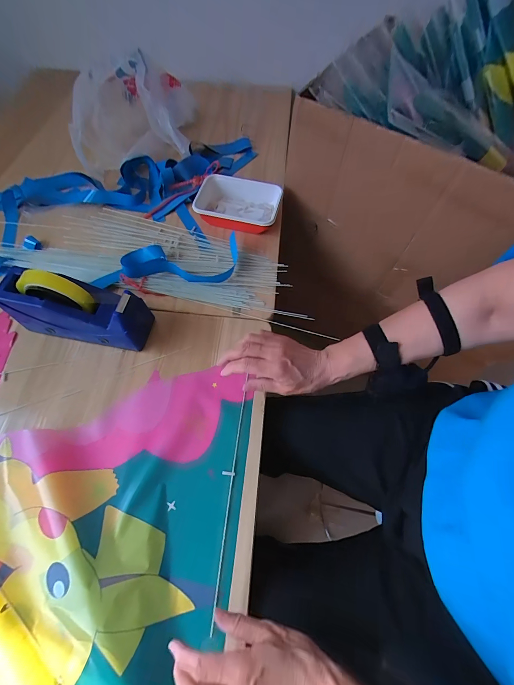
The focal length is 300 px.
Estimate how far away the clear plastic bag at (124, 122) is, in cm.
65.0
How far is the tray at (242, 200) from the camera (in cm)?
61.4
